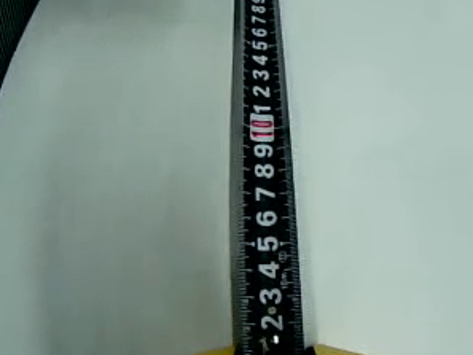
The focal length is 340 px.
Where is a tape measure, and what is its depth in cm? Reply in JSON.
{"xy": [268, 290], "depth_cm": 11.8}
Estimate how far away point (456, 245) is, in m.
0.142
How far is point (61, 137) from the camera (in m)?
0.157
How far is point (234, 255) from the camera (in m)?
0.138
